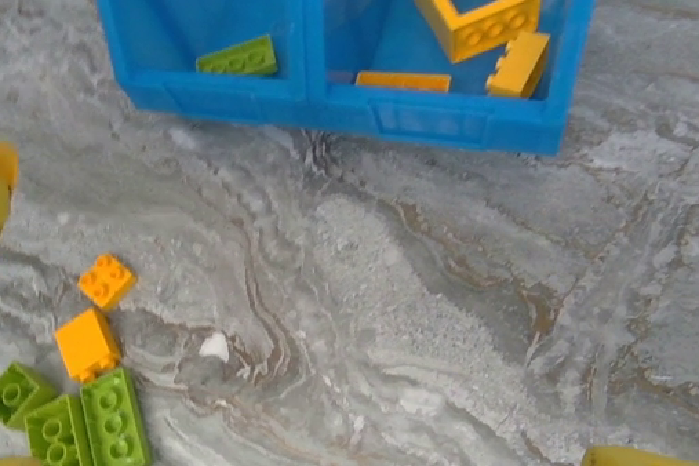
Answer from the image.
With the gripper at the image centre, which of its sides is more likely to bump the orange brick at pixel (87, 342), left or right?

left

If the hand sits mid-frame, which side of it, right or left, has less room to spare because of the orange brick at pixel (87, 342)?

left

